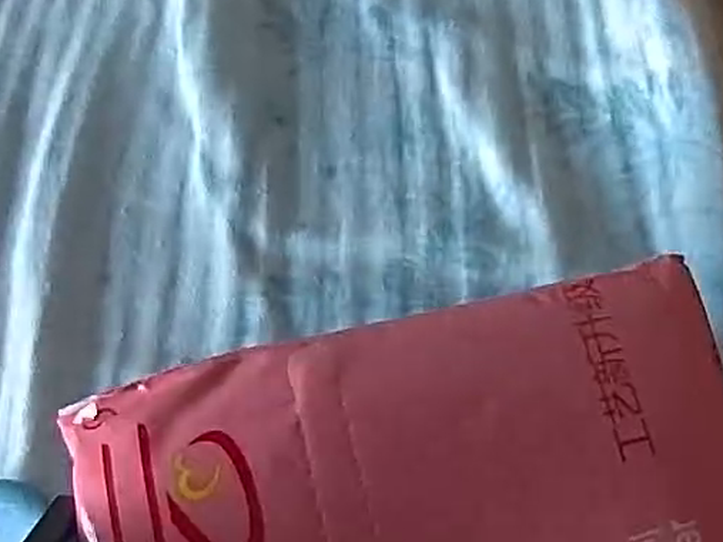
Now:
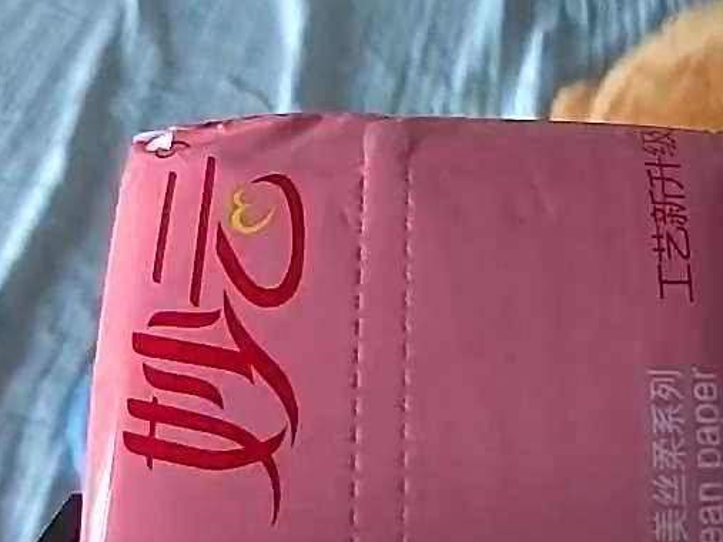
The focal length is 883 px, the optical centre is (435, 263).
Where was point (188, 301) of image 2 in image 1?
moved
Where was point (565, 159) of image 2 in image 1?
moved
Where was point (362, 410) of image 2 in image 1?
moved
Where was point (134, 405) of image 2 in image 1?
moved
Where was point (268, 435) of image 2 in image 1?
moved
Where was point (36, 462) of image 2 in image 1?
out of view
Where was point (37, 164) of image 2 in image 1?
out of view
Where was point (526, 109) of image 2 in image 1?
out of view
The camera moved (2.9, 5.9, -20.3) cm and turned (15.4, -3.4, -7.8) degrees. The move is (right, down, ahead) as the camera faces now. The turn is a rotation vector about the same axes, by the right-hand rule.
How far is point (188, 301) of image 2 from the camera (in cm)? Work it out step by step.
In image 1: it moved, so can't triangulate
Estimated depth ~ 9.9 cm
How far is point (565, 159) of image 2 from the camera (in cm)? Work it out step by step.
In image 1: it moved, so can't triangulate
Estimated depth ~ 10.4 cm
